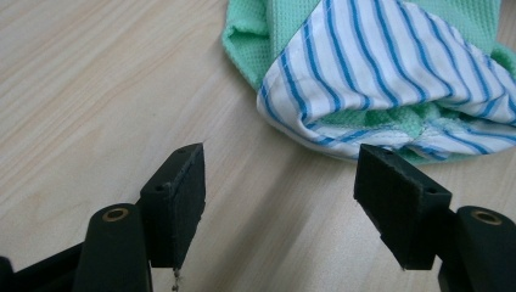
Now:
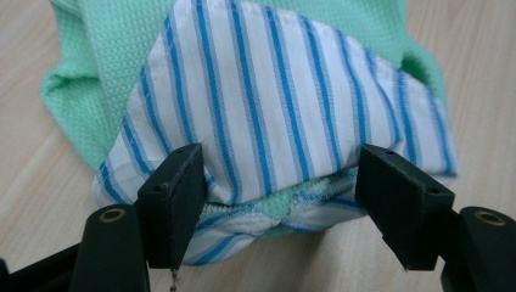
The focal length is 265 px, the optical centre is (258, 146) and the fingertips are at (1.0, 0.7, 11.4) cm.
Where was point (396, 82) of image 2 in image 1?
[485, 63]
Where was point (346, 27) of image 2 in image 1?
[451, 20]
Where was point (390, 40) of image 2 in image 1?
[483, 36]
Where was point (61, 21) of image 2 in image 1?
out of view
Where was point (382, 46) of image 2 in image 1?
[477, 39]
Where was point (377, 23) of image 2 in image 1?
[474, 23]
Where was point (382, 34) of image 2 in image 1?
[477, 31]
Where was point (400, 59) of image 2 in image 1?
[490, 51]
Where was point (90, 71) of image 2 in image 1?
[254, 27]
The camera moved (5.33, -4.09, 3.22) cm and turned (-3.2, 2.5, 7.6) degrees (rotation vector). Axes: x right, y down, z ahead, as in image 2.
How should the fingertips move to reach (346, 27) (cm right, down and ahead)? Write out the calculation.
In image 1: (451, 20)
Lens distortion: small
Without the rotation = (451, 20) rotated by (3.2, -2.5, -7.6) degrees = (420, -19)
Shift in x = 420 - 346 = 74 px
Pixels from centre = 420 - 258 = 162 px
Depth = (focal length * move right - pixels from centre * move ahead) / shift = (265 * 5.33 - 162 * 3.22) / 74 = (1412.45 - 521.64) / 74 = 890.81 / 74 = 12.0 cm
Right of the camera = (x - centre x) * depth / focal length = (346 - 258) * 12.0 / 265 = 4.0 cm
Down from the camera = (y - centre y) * depth / focal length = (27 - 146) * 12.0 / 265 = -5.4 cm
Offset = (right, down, depth) - fingertips = (4.0, -5.4, 12.0) - (1.0, 0.7, 11.4) = (3.0, -6.1, 0.6) cm
Would the fingertips close on that exact spot? no
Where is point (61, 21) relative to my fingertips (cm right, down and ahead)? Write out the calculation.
In image 1: out of view, so can't triangulate
Depth by eye ≈ 12.5 cm
Right of the camera = (x - centre x) * depth / focal length = (61 - 258) * 12.5 / 265 = -9.3 cm
Down from the camera = (y - centre y) * depth / focal length = (21 - 146) * 12.5 / 265 = -5.9 cm
Offset = (right, down, depth) - fingertips = (-9.3, -5.9, 12.5) - (1.0, 0.7, 11.4) = (-10.3, -6.6, 1.1) cm
Would the fingertips close on that exact spot? no
